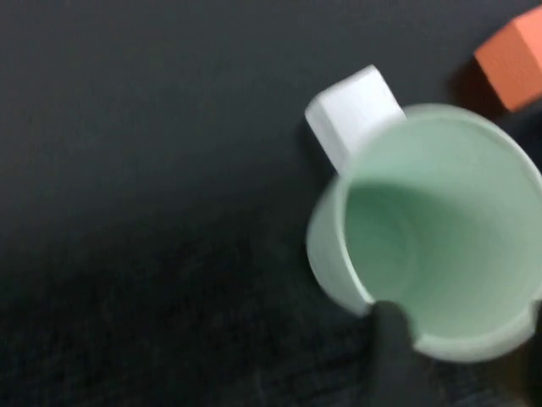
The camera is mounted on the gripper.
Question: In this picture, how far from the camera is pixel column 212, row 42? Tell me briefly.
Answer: The distance from the camera to pixel column 212, row 42 is 11.2in.

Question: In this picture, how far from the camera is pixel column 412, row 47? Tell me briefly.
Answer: The distance from the camera to pixel column 412, row 47 is 12.0in.

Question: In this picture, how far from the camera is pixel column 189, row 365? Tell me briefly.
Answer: The distance from the camera to pixel column 189, row 365 is 9.5in.

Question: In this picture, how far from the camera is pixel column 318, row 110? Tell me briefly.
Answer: The distance from the camera to pixel column 318, row 110 is 10.4in.

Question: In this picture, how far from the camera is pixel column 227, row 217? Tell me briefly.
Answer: The distance from the camera to pixel column 227, row 217 is 10.3in.

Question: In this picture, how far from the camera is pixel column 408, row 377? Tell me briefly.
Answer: The distance from the camera to pixel column 408, row 377 is 3.1in.

